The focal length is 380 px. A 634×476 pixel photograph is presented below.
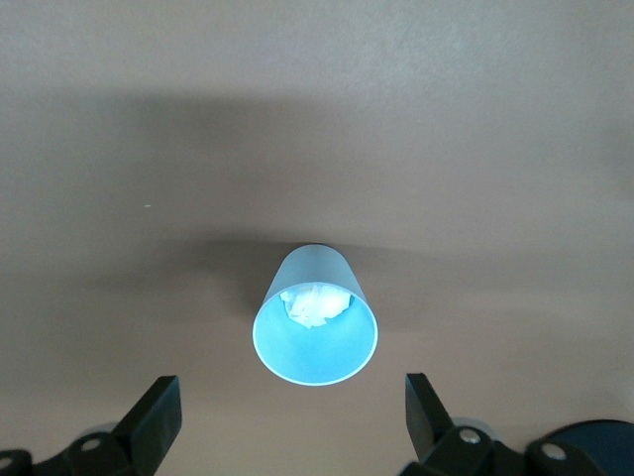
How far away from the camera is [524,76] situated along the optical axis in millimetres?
248

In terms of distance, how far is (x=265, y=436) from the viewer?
37.5 centimetres

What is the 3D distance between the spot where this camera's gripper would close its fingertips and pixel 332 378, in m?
0.088

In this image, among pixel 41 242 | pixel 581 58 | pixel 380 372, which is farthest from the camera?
pixel 380 372

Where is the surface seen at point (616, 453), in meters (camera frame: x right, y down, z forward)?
(0.267, 0.192, 0.343)

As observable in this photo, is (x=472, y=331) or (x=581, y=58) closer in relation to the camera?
(x=581, y=58)

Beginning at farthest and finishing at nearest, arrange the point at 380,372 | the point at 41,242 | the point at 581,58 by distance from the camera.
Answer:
the point at 380,372 > the point at 41,242 > the point at 581,58

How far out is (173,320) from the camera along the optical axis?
322 mm

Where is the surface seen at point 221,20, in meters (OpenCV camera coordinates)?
(-0.061, -0.136, 0.235)

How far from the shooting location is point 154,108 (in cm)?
25.6

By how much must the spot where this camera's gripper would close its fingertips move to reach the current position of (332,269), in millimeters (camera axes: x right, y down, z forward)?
(19, -41, 83)

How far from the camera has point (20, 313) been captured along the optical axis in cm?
31.9

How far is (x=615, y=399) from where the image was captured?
0.357m

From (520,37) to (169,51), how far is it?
22.2 cm

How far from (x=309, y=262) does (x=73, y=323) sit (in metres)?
0.221

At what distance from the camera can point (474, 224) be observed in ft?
0.945

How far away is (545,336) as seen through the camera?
329 millimetres

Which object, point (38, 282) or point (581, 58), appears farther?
point (38, 282)

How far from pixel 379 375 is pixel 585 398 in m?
0.198

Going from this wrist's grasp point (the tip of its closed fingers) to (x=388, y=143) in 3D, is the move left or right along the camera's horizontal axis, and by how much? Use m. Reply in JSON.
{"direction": "right", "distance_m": 0.059}

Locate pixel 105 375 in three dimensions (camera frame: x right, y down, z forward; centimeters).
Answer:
(-19.4, 12.3, 34.5)

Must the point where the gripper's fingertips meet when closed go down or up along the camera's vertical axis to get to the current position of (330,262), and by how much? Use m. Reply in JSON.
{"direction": "up", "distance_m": 0.044}

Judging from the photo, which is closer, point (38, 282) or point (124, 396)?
point (38, 282)

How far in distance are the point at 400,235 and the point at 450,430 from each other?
194 millimetres

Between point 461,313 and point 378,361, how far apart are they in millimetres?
82

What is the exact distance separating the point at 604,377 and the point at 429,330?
175 millimetres

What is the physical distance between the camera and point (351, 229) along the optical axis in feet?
0.951
